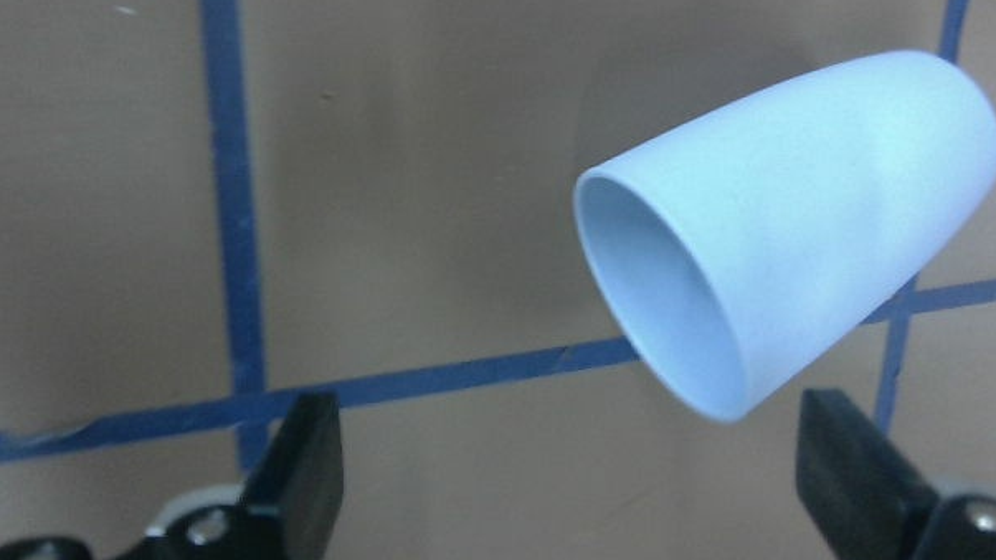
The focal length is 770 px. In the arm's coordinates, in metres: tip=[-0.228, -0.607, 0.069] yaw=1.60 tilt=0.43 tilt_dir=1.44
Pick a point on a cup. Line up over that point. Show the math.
Cup: pixel (747, 237)
Where the gripper would land: (443, 289)
Gap right in the image ≈ 0.051 m
Gap up in the image ≈ 0.029 m
Image right, in the arm's axes = (cos(yaw), sin(yaw)) = (cos(1.60), sin(1.60)) = (-0.029, 1.000)
Image up, in the arm's axes = (-sin(yaw), cos(yaw)) = (-1.000, -0.029)
Move = gap right * image right + gap up * image up = 0.051 * (-0.029, 1.000) + 0.029 * (-1.000, -0.029) = (-0.030, 0.050) m
New position = tip + move = (-0.228, -0.607) + (-0.030, 0.050) = (-0.258, -0.557) m
Distance to move = sqrt((-0.030)^2 + 0.050^2) = 0.058 m
Already lined up (within 0.02 m)? 0.058 >= 0.02, so no
